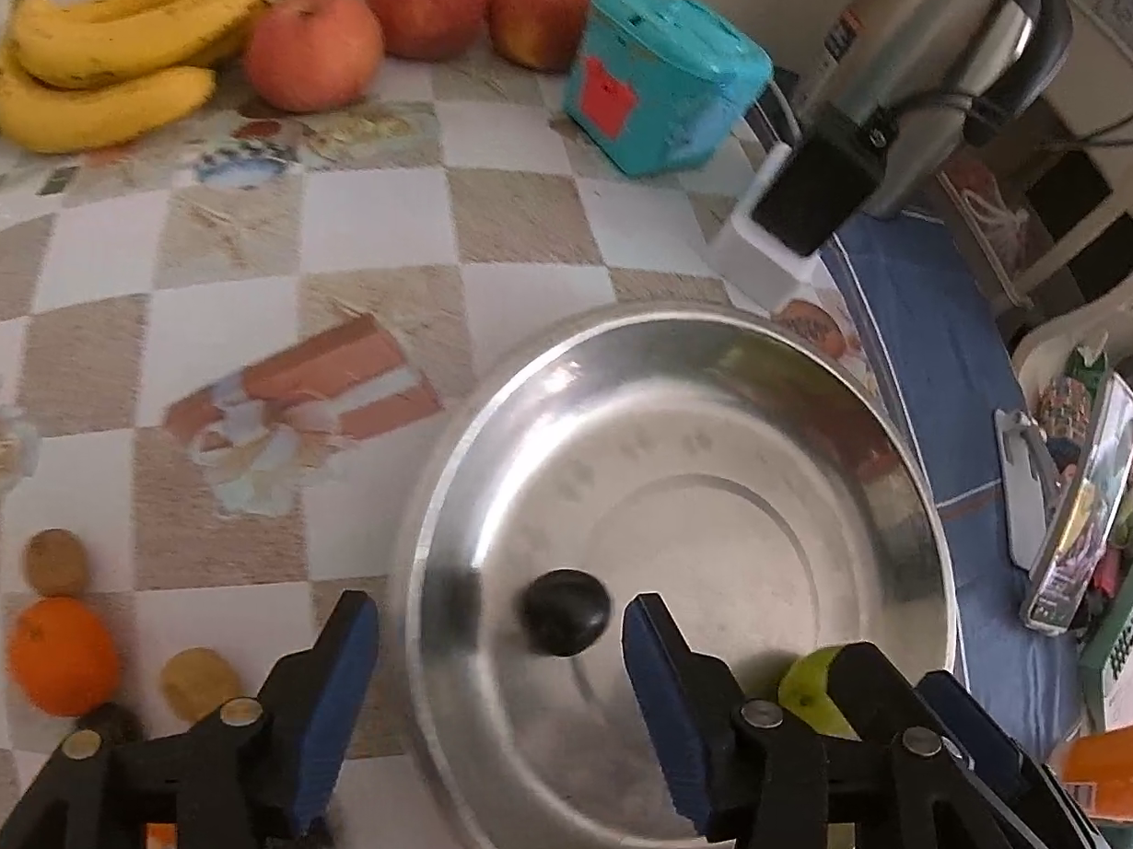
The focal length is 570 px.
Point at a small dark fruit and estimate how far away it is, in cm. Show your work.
Location: (566, 612)
Edges: (522, 628), (610, 595)
Span in the image = √((610 − 522)² + (628 − 595)²) = 94 px
Actual span ≈ 3.0 cm
Distance = focal length × actual span ÷ span in the image = 570 × 3.0 ÷ 94 = 18.2 cm
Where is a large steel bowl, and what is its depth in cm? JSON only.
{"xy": [892, 451], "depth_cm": 20.5}
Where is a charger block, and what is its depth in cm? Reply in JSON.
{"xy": [790, 221], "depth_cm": 22.2}
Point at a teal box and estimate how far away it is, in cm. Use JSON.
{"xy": [661, 78], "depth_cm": 21.0}
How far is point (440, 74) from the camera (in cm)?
28.0
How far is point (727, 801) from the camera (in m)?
0.062
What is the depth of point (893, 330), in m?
0.277
